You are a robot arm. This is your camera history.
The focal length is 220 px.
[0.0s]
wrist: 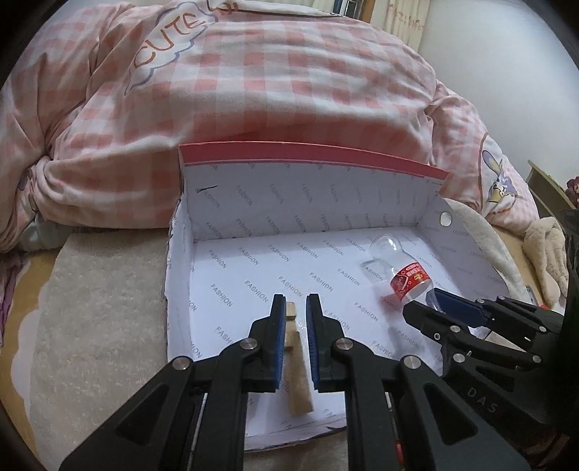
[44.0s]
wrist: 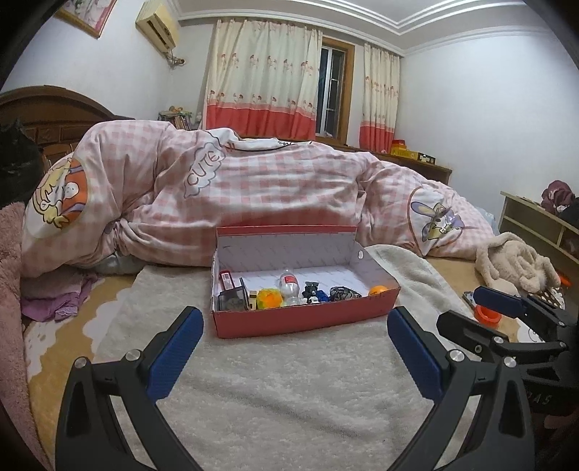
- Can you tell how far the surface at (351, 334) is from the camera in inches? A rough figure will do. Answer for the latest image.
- About 11 in
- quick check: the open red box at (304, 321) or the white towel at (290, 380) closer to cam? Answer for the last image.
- The white towel
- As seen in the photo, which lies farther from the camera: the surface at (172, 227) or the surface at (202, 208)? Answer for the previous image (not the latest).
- The surface at (202, 208)
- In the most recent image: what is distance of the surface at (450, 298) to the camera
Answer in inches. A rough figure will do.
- About 14 in
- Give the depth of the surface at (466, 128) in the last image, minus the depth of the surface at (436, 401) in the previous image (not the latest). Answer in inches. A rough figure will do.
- 59 in
